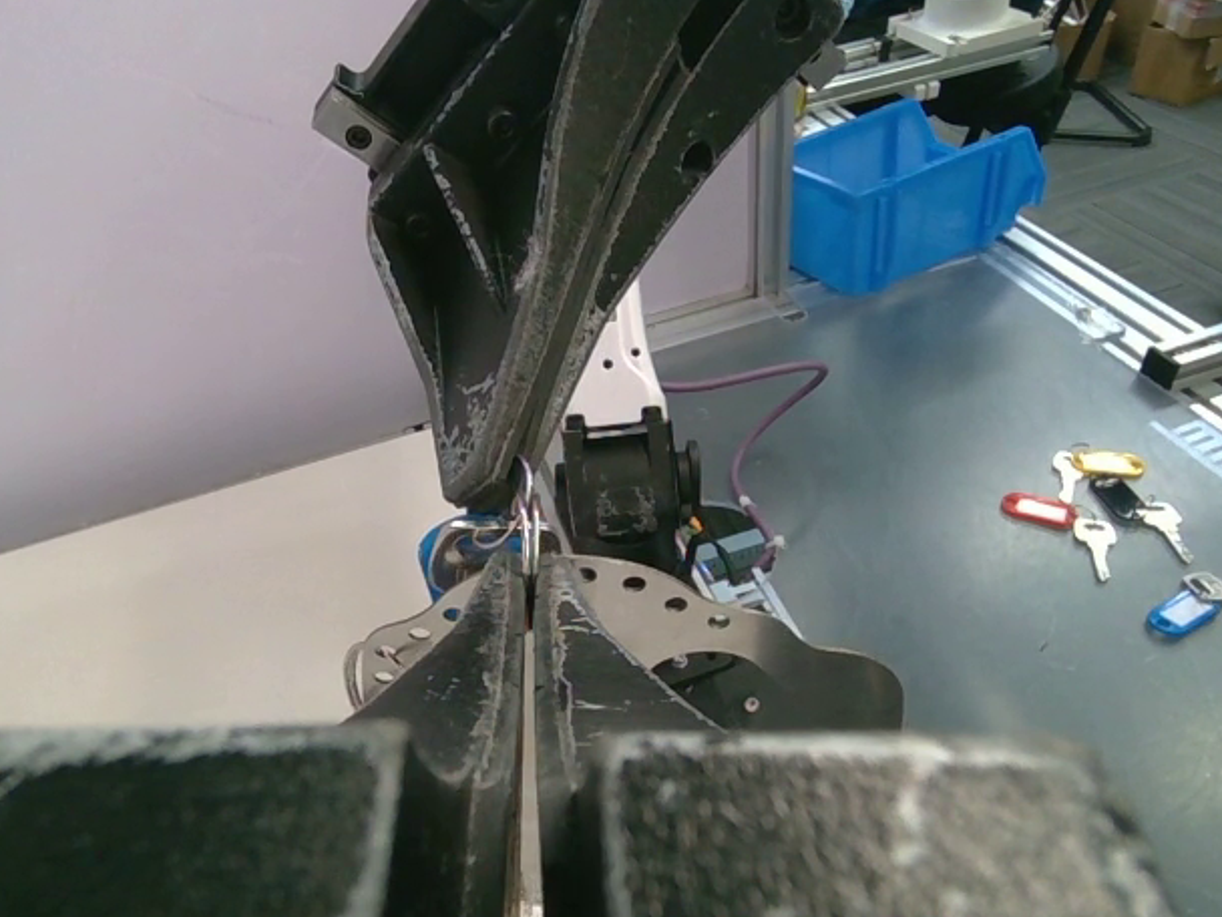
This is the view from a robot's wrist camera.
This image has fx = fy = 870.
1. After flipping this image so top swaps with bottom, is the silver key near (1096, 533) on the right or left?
right
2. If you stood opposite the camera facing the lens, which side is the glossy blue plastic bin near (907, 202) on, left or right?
left
